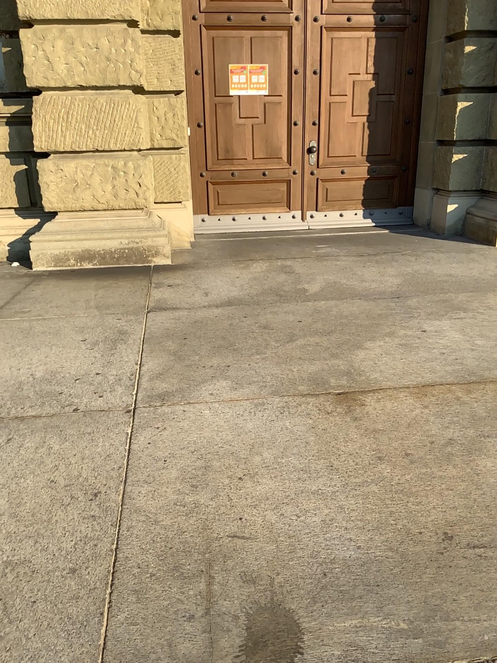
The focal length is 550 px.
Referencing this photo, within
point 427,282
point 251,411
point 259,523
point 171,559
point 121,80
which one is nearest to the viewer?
point 171,559

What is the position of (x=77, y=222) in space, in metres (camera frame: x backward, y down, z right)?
(-4.94, -0.91, -1.52)

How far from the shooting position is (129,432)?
227 centimetres

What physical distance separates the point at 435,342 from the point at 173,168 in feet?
9.56

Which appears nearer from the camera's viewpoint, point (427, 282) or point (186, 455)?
point (186, 455)

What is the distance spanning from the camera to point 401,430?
2236 millimetres

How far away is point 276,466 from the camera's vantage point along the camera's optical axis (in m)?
2.02

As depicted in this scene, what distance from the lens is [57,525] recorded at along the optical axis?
173cm

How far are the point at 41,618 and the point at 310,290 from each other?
306cm

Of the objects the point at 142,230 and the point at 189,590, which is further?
the point at 142,230

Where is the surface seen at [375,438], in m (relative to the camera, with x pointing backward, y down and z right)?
(-2.19, 0.45, 0.51)

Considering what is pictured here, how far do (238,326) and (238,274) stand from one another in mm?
1244

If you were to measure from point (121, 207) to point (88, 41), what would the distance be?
4.45 feet

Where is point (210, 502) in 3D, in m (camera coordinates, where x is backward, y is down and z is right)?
(-1.83, 0.59, -0.13)

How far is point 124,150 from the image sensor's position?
15.9 feet

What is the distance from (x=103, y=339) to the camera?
325cm

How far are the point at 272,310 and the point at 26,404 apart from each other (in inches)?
67.9

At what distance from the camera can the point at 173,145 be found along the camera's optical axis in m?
4.87

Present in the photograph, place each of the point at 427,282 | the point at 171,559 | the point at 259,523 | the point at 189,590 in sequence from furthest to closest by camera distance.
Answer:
the point at 427,282 → the point at 259,523 → the point at 171,559 → the point at 189,590

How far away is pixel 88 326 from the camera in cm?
346

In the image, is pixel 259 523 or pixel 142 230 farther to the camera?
pixel 142 230

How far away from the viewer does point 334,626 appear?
4.48ft

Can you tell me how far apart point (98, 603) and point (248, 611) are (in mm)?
395
